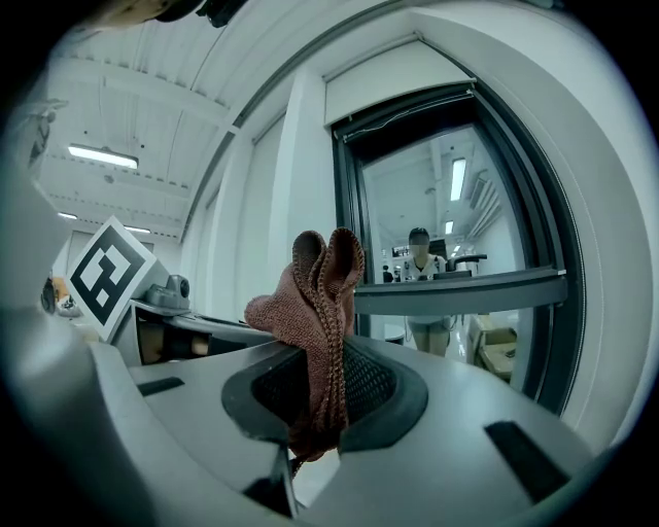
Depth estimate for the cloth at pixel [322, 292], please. 9.7 centimeters
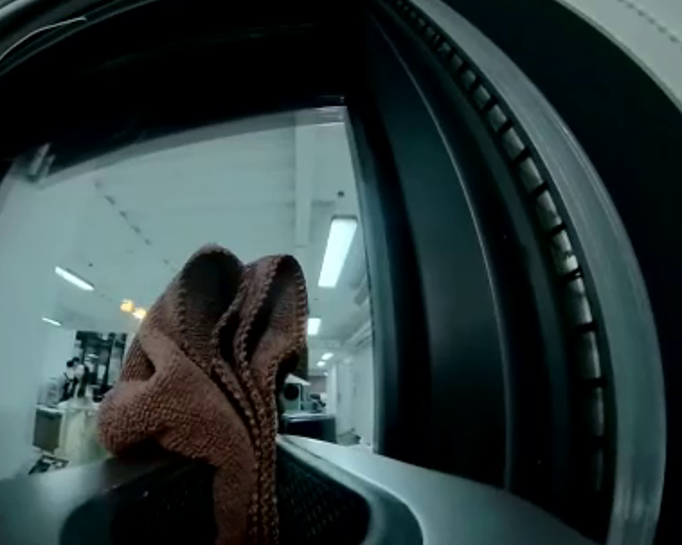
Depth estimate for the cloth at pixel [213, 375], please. 7.8 centimeters
